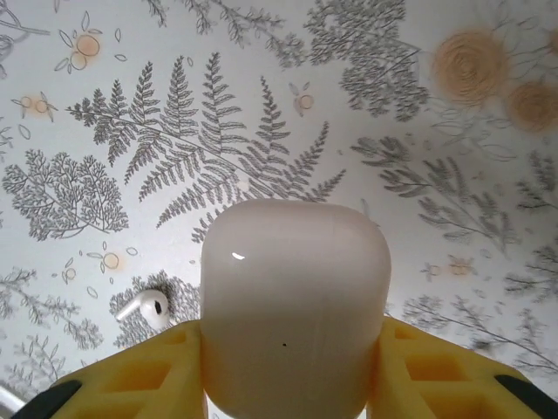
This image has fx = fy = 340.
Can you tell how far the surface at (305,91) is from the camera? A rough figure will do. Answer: approx. 7 in
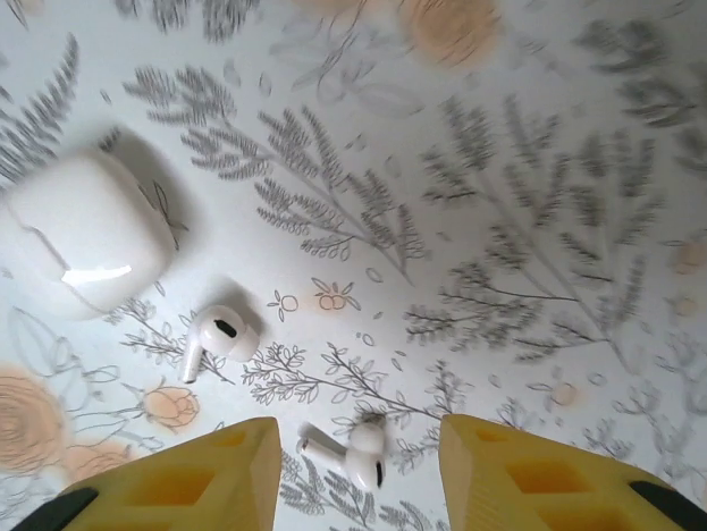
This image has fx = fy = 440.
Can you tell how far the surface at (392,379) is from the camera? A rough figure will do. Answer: approx. 6 in
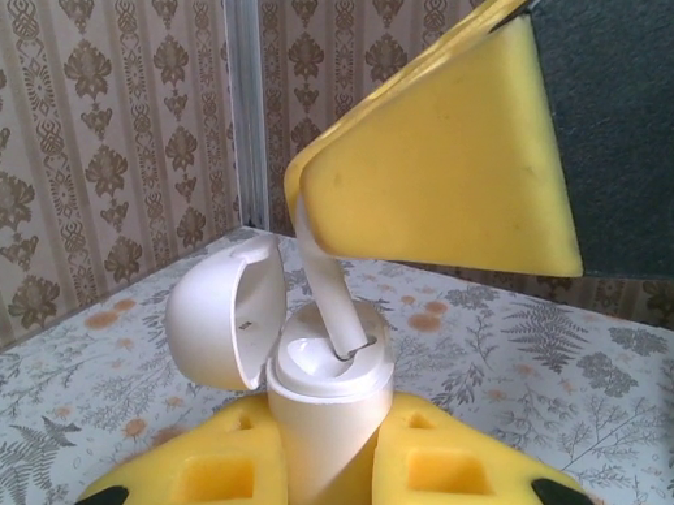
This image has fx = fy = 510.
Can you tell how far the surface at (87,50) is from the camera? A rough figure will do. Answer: approx. 25 in
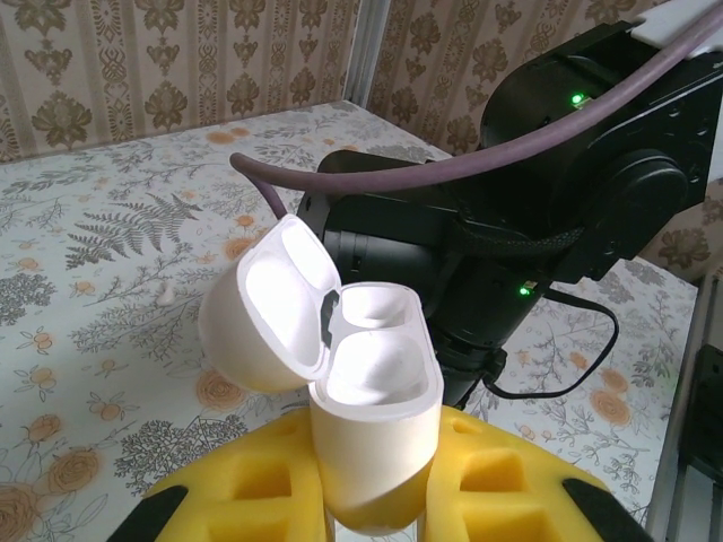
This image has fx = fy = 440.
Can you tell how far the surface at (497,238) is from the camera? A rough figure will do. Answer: approx. 7 in
